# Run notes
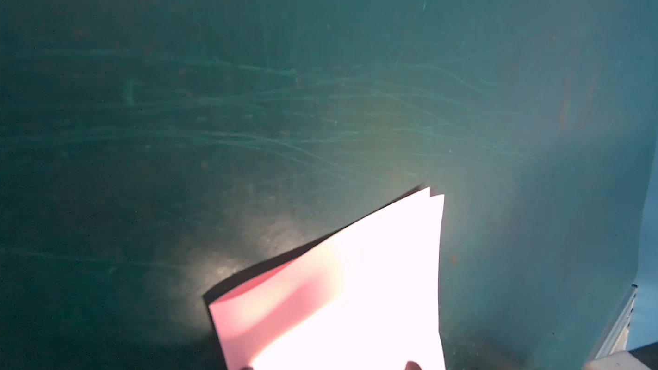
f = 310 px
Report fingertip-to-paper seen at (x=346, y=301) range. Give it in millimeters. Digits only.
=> 26
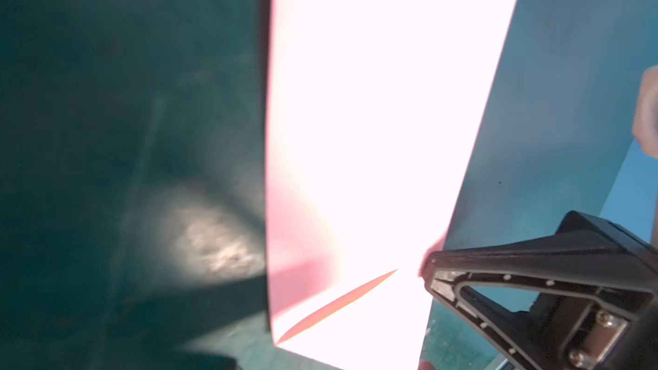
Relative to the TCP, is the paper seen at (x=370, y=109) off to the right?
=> yes
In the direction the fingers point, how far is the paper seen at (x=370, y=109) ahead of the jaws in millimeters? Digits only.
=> 29
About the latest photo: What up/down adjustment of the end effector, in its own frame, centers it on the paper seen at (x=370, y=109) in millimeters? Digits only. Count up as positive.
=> 65
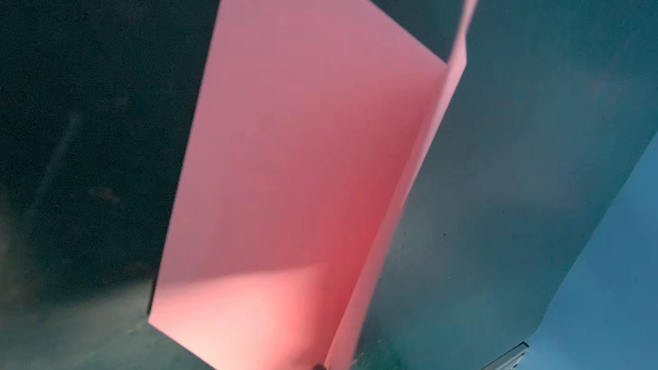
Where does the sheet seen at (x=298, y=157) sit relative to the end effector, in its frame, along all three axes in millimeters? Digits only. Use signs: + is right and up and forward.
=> [-9, 49, 35]
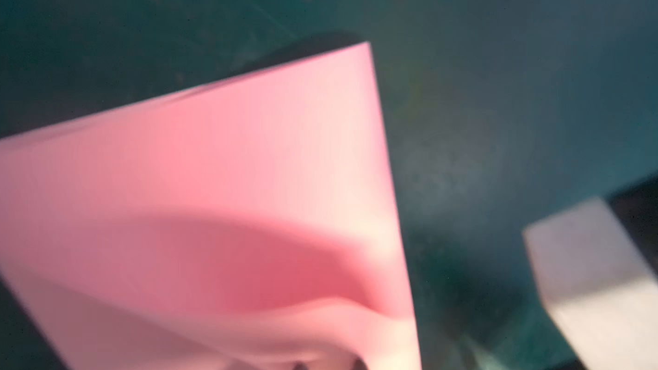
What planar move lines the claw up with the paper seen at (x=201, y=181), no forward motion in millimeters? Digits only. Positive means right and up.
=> [-31, 54]
